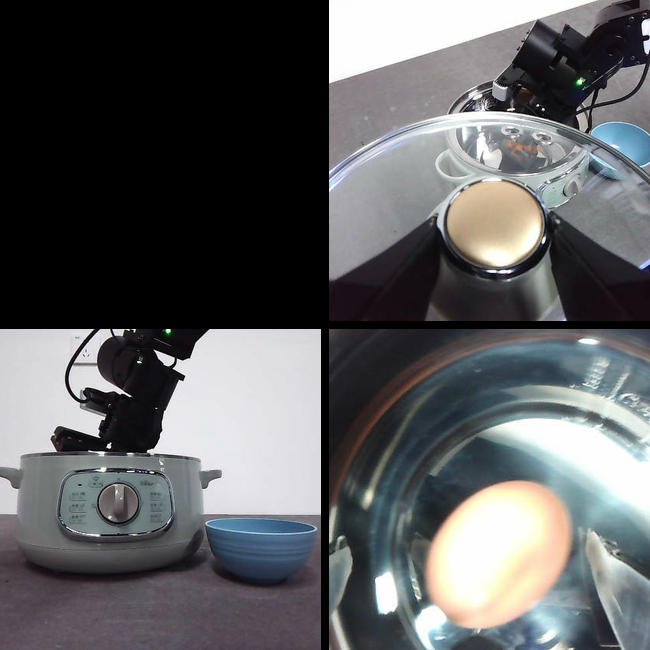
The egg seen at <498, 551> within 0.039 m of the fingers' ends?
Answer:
yes
